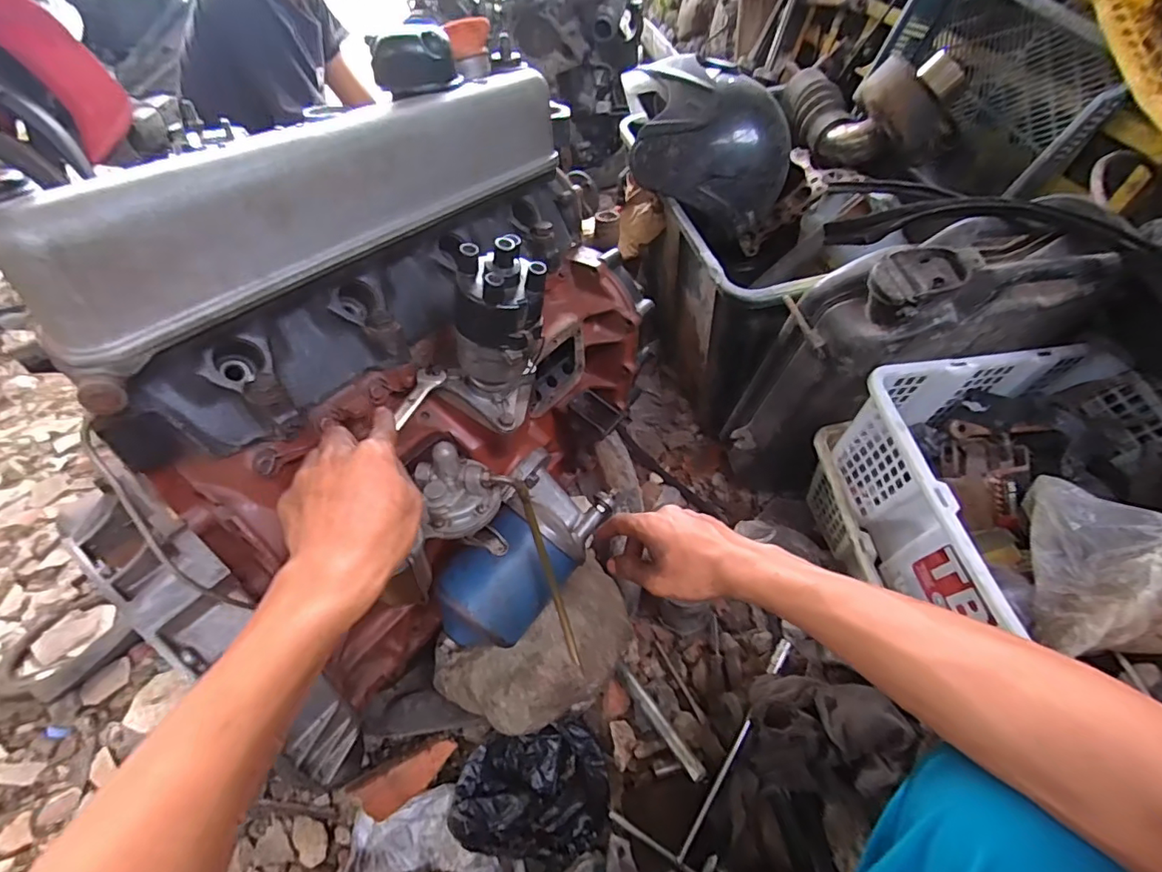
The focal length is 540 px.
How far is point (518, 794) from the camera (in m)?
0.62
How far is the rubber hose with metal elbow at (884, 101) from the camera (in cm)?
91.5
